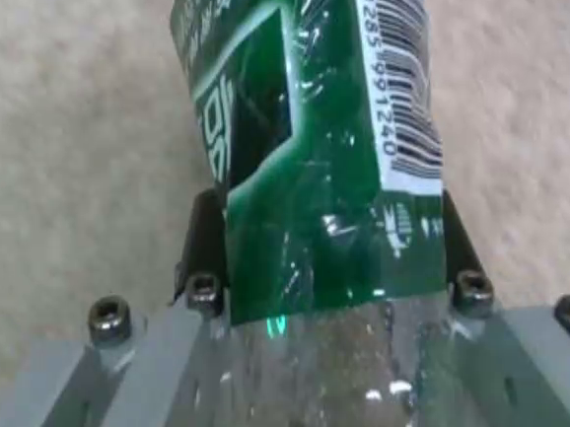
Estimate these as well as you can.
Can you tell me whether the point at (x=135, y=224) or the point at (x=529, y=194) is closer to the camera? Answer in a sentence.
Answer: Pretty sure it's the point at (x=135, y=224).
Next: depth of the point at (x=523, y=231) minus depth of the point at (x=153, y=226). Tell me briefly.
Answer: About 0.025m further away.
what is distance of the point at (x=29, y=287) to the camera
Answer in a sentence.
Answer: I'd estimate 0.108m.
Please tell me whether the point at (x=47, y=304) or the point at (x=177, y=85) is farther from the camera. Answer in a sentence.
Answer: The point at (x=177, y=85) sits farther back.
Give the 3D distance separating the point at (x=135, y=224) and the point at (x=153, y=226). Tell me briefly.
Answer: 0.004m
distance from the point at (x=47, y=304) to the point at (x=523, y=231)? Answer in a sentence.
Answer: I get 0.129m.
